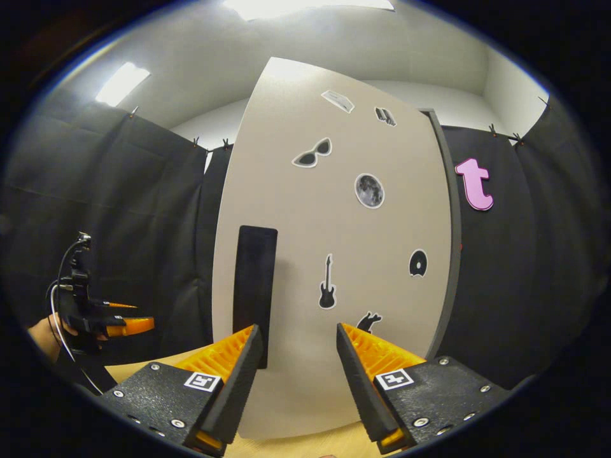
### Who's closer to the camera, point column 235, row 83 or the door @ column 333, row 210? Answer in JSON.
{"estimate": "door @ column 333, row 210"}

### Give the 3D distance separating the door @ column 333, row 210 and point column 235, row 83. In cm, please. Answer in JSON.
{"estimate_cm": 254.9}

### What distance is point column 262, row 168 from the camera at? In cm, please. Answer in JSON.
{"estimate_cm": 19.4}

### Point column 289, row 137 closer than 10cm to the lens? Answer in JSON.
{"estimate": false}

